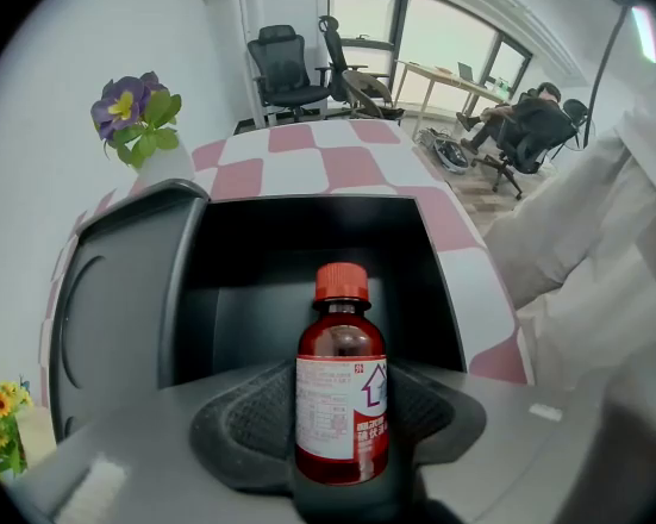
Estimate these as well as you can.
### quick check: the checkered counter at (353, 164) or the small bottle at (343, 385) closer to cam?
small bottle

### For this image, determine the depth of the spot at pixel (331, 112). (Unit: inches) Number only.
76.9

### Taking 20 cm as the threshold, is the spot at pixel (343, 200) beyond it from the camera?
no

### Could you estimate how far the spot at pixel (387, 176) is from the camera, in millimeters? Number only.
194

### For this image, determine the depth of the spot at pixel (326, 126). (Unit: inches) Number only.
10.0

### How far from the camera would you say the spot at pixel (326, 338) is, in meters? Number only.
0.082

